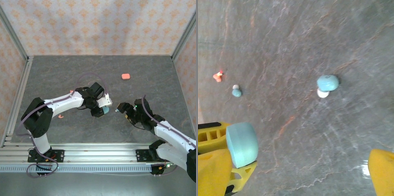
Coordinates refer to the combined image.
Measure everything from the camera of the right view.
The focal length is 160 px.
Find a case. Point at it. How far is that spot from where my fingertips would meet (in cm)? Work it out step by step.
Where the fingertips would meet: pixel (299, 156), depth ≈ 9.3 cm
Case: pixel (241, 144), depth ≈ 15.1 cm
Forward = object depth − fingertip depth = 15.1 − 9.3 = 5.8 cm
Right of the fingertips ≈ -5.5 cm
Down from the fingertips ≈ 1.0 cm
Straight-line distance = √(forward² + right² + down²) = √(5.8² + (-5.5)² + 1.0²) = 8.1 cm
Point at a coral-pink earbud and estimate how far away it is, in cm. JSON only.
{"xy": [218, 76], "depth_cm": 39.8}
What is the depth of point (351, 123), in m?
0.15
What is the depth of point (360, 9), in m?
0.13
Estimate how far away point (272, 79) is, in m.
0.24
